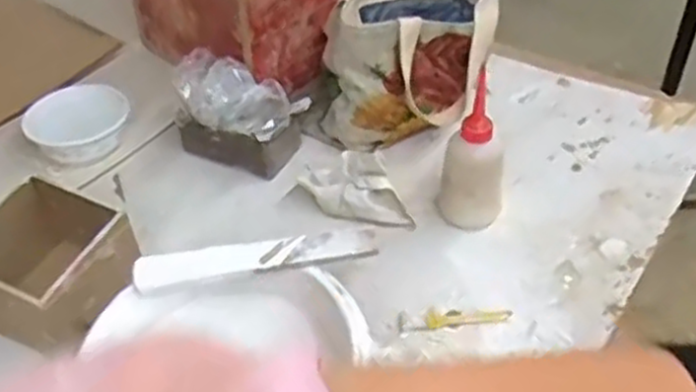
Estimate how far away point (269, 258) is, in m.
0.64
